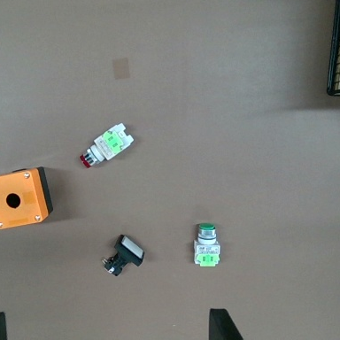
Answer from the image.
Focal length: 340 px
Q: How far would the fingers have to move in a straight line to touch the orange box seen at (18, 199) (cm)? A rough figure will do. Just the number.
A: 37
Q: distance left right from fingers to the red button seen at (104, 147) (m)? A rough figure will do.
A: left by 0.03
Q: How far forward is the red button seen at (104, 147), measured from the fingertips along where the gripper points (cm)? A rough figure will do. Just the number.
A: 36
